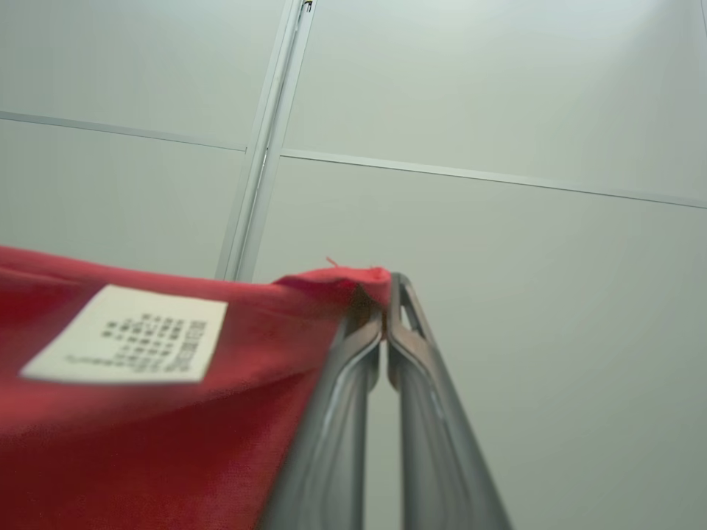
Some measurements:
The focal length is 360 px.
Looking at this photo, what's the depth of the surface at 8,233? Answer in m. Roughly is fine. 0.77
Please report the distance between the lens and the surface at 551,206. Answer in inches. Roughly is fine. 28
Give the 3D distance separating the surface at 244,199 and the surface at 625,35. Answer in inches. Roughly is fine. 38
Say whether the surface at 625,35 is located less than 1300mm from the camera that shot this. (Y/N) Y
